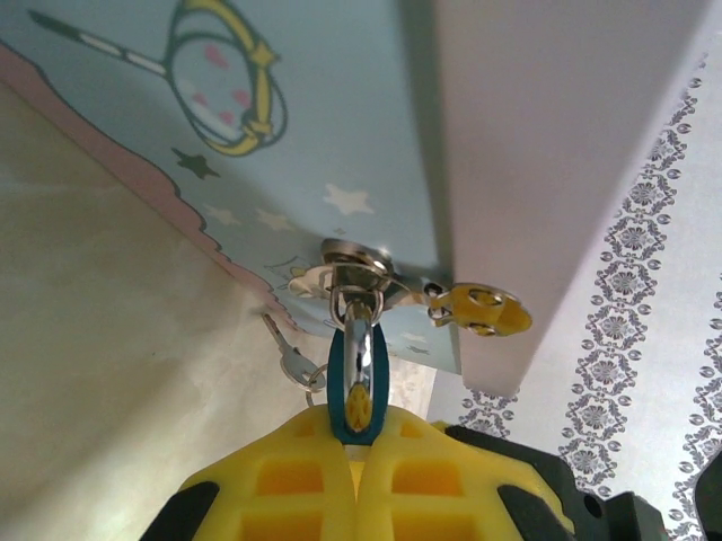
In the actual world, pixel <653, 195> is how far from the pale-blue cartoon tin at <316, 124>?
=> Approximately 65.4 cm.
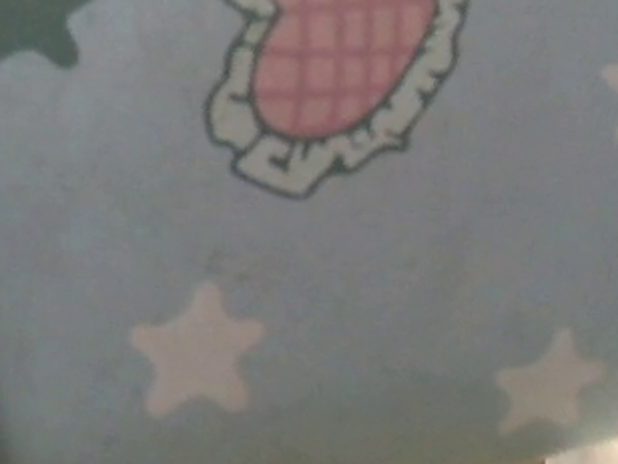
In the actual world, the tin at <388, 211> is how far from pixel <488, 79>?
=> Approximately 1.1 cm.
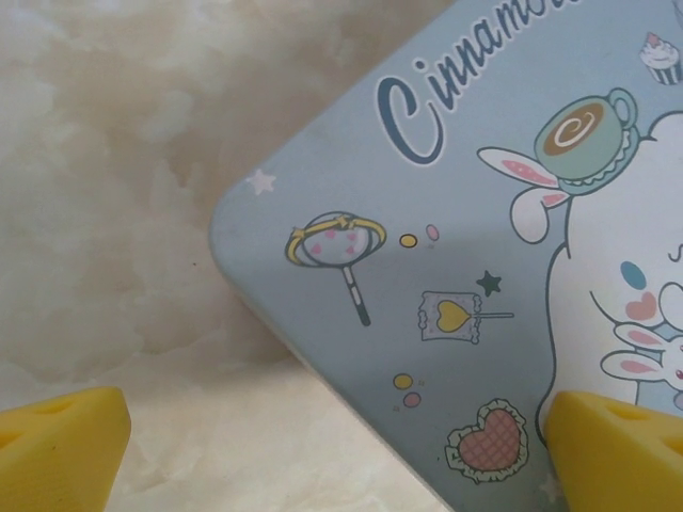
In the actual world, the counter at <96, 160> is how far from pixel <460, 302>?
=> Approximately 14.4 cm.
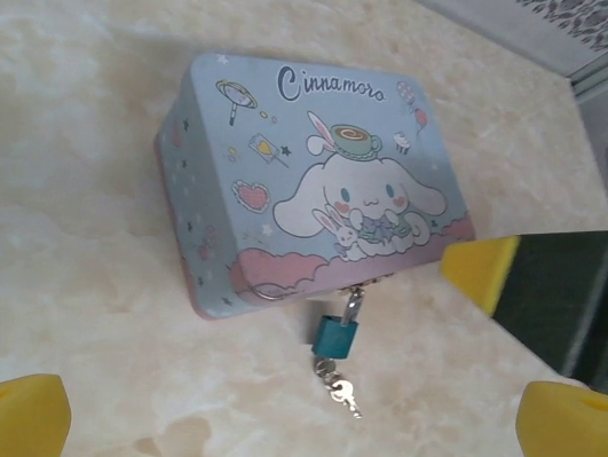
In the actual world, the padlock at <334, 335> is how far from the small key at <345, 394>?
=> Approximately 4.5 cm.
